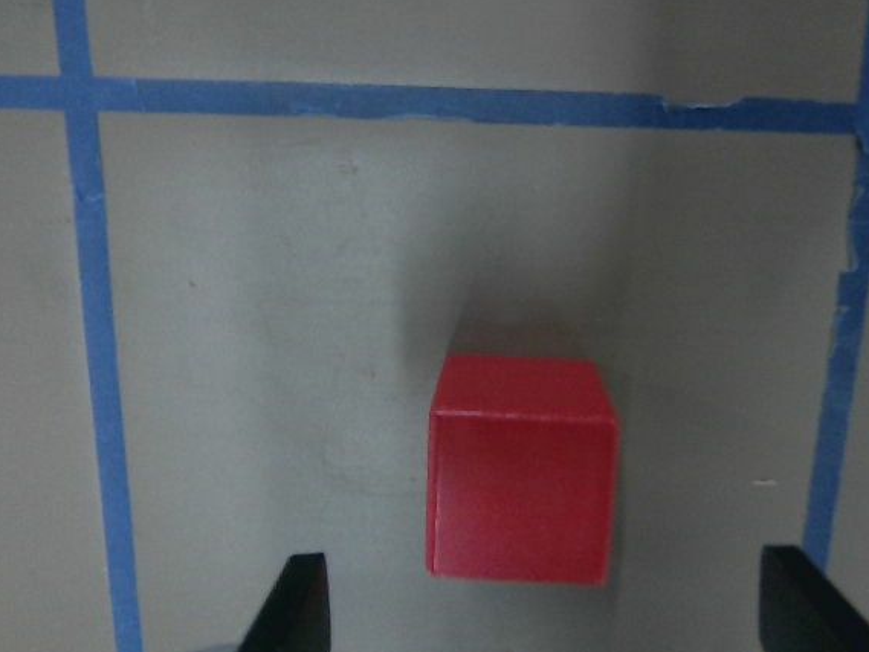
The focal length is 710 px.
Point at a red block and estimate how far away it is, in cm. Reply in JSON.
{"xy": [521, 426], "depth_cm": 17.9}
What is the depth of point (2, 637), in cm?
25.5
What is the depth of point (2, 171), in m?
0.21
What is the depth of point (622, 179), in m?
0.21
